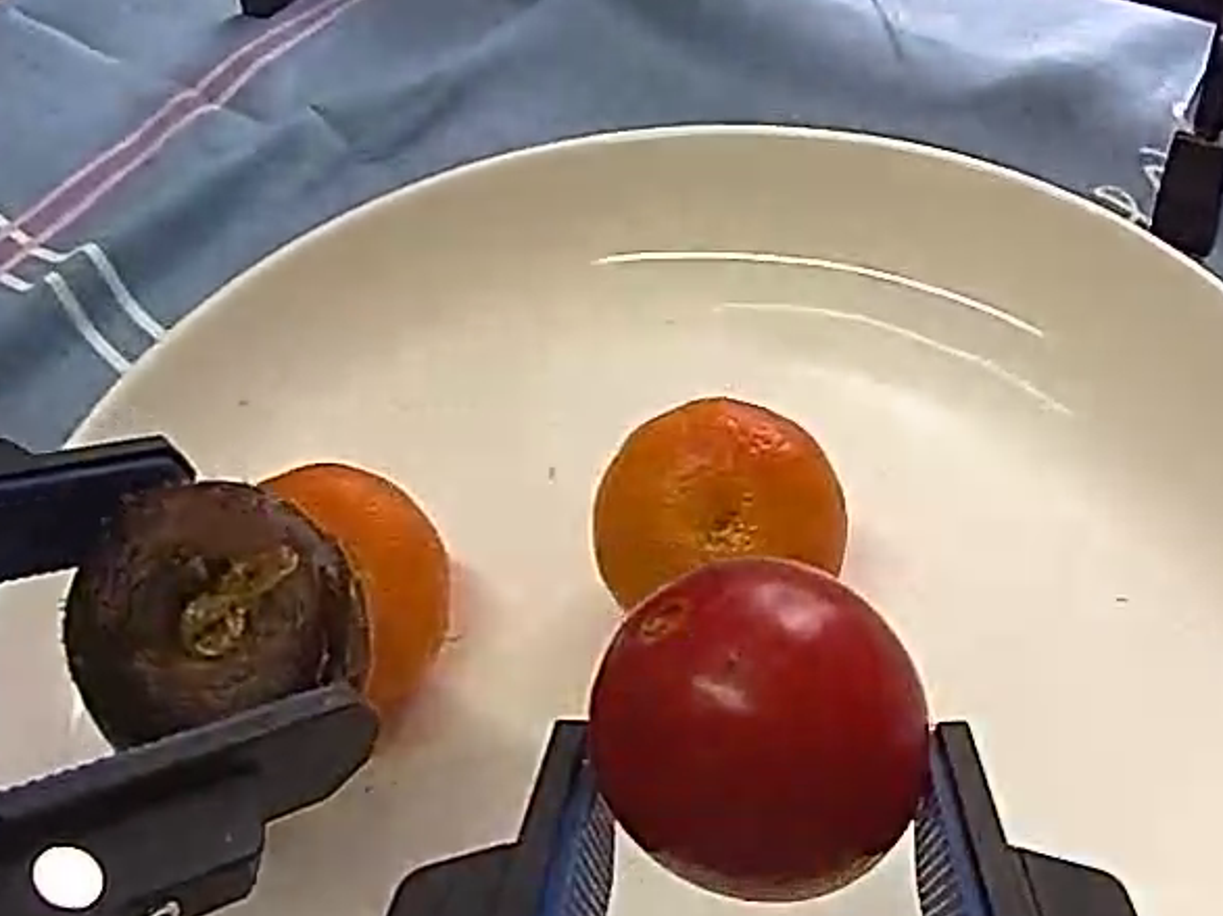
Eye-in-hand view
depth from camera for the small red tomato located at (762, 725)
A rough figure will do.
10 centimeters.
How much is the width of the small red tomato located at (762, 725)? A rough figure will do.
3 centimeters.
Depth comparison between the white plate located at (1123, 526) and the dark purple fruit located at (218, 601): which is farther?
The white plate.
If I drew a straight line from the dark purple fruit located at (218, 601) to the small red tomato located at (762, 725), how long would it be? A rough figure will do.
8 centimeters.
